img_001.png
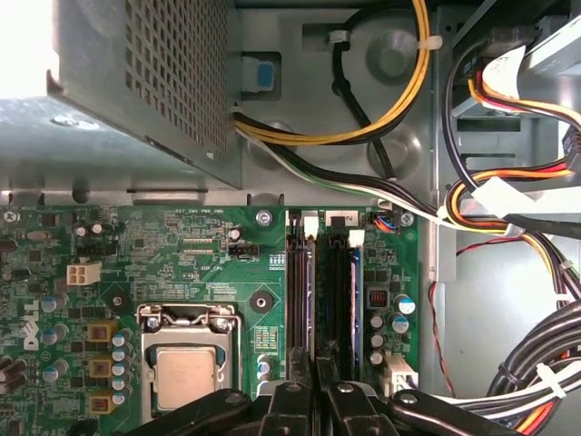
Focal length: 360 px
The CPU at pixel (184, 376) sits eighteen centimetres from the camera.
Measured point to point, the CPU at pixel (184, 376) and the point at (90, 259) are eight centimetres apart.
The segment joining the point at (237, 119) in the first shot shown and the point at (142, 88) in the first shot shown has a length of ten centimetres.
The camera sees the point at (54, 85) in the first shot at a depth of four centimetres.
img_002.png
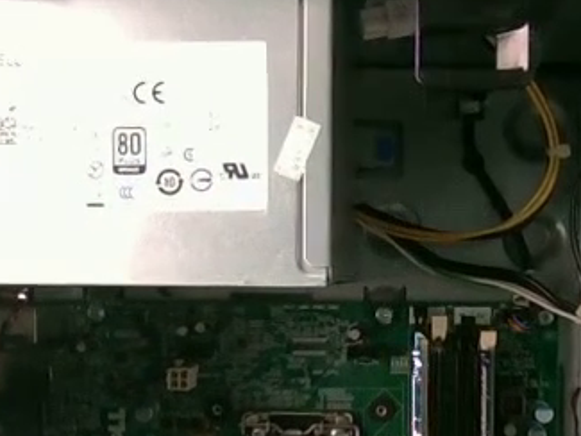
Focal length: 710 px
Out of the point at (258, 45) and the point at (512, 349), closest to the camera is the point at (258, 45).
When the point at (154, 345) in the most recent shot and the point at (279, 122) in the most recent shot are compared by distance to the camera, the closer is the point at (279, 122) in the most recent shot.
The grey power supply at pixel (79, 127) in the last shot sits nineteen centimetres from the camera.
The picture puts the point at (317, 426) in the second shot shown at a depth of thirty-one centimetres.
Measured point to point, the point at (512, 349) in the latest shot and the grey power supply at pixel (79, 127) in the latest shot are twenty-one centimetres apart.
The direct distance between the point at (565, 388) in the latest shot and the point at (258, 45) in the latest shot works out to twenty-two centimetres.
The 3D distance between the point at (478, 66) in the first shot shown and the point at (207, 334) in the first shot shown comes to seventeen centimetres.
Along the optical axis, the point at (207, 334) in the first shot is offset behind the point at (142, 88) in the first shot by eleven centimetres.
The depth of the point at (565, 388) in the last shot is thirty-one centimetres.
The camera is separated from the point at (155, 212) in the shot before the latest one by nineteen centimetres.
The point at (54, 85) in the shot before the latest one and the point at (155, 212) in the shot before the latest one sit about fifteen centimetres from each other.
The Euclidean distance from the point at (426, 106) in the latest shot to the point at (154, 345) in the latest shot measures seventeen centimetres.
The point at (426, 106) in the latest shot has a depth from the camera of thirty-three centimetres.
